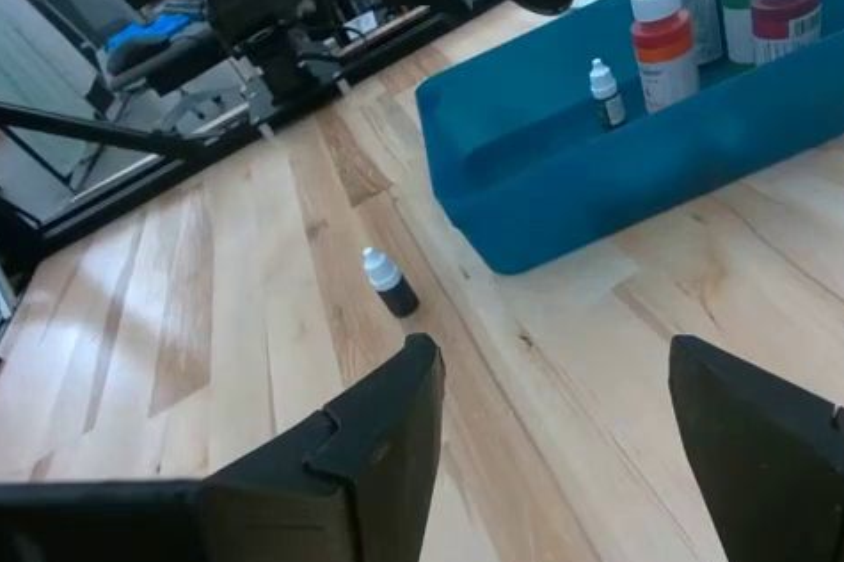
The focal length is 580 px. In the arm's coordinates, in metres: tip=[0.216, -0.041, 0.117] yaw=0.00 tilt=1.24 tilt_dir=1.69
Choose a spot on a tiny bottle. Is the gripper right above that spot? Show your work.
Tiny bottle: pixel (605, 91)
Going straight down, the gripper lands: below the image
Error right in the image ~ 0.028 m
Error up in the image ~ 0.314 m
Image right, in the arm's axes = (cos(yaw), sin(yaw)) = (cos(0.00), sin(0.00)) = (1.000, 0.000)
Image up, in the arm's axes = (-sin(yaw), cos(yaw)) = (0.000, 1.000)
Move = error right * image right + error up * image up = 0.028 * (1.000, 0.000) + 0.314 * (0.000, 1.000) = (0.028, 0.314) m
Goal = tip + move = (0.216, -0.041) + (0.028, 0.314) = (0.244, 0.273) m
Length of the move = sqrt(0.028**2 + 0.314**2) = 0.315 m
Lined up (within 0.02 m)? 0.315 >= 0.02, so no
